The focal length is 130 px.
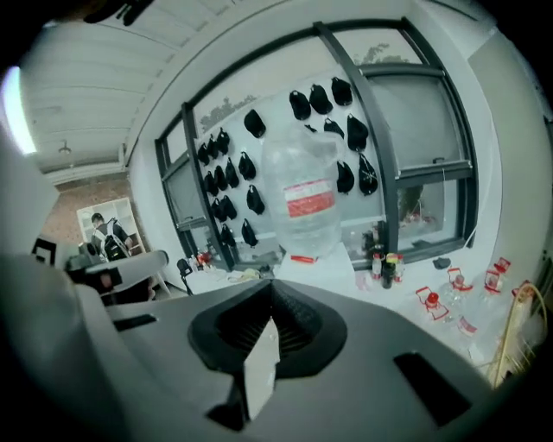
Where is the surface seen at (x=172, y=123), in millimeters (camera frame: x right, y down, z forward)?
(-1476, -1342, 1311)

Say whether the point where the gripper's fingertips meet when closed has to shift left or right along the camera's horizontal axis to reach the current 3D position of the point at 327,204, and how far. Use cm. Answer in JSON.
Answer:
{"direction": "right", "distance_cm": 17.8}

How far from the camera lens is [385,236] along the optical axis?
818 millimetres

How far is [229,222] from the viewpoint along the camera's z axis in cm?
138.8

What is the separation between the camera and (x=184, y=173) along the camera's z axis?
1.401 meters

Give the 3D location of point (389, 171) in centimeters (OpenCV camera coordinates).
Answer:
(74.2, -30.4, 67.6)

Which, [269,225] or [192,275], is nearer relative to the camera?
[269,225]

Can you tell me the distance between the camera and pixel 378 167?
736 millimetres

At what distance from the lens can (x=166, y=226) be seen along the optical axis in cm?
162.4

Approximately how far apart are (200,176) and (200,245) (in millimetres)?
1097

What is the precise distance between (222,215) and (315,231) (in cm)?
118.2

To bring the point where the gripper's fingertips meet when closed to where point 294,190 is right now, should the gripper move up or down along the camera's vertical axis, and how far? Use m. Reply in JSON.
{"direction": "up", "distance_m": 0.138}

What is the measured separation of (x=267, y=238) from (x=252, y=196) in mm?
441

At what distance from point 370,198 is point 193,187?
5.892ft

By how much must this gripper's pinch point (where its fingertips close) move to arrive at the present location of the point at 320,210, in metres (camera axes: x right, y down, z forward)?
(0.147, -0.076, 0.299)

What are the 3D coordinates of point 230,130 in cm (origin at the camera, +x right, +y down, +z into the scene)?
(-44.5, -83.6, 108.5)

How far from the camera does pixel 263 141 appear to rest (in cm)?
100.8

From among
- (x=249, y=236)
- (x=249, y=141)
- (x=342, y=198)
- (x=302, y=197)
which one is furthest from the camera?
(x=249, y=236)

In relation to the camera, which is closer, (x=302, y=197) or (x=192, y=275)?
(x=302, y=197)

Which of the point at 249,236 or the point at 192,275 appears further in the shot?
the point at 192,275

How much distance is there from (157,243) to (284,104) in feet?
8.441

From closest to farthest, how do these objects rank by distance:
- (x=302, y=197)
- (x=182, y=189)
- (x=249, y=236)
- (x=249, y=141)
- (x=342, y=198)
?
(x=302, y=197), (x=342, y=198), (x=249, y=141), (x=249, y=236), (x=182, y=189)

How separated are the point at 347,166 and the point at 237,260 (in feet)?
5.008

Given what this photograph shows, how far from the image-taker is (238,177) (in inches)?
46.84

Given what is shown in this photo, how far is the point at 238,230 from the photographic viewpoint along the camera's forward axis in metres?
1.372

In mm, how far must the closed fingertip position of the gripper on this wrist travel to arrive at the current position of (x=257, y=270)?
1262

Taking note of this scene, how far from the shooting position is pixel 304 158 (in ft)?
1.227
